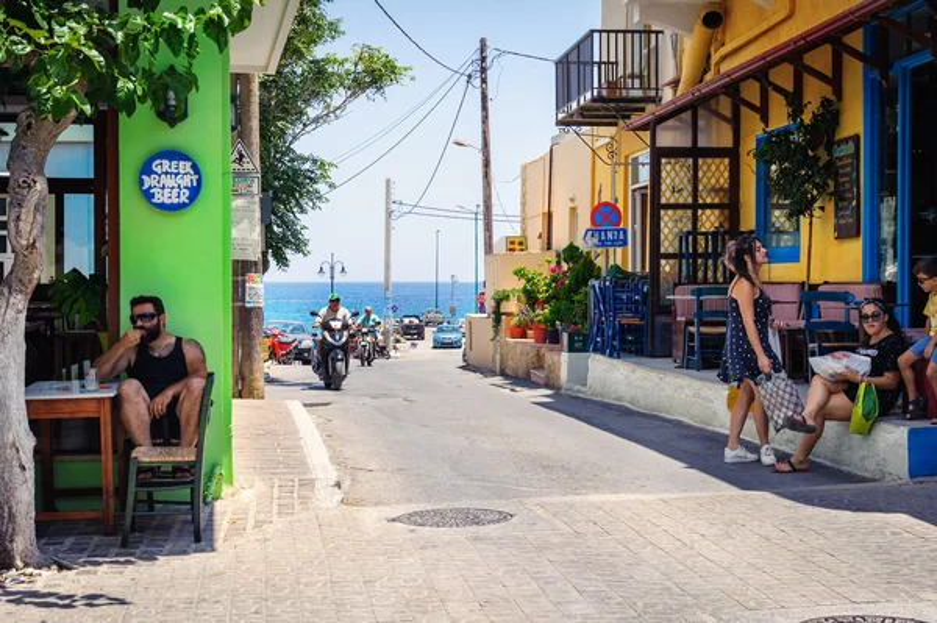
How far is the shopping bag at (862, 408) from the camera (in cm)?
976.6
